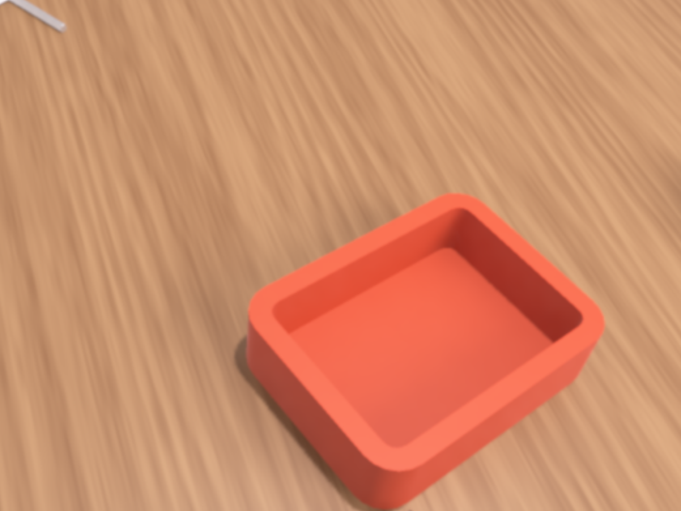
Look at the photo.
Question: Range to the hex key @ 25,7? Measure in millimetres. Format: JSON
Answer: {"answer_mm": 413}

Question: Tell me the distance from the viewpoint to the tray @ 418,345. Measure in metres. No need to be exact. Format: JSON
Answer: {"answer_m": 0.31}

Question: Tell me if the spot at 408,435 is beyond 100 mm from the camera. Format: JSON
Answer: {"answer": true}

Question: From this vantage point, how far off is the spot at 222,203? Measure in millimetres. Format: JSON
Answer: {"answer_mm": 350}

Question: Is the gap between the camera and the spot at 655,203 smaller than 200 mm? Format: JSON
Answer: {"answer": false}

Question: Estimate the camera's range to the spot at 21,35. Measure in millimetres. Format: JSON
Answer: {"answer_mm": 404}

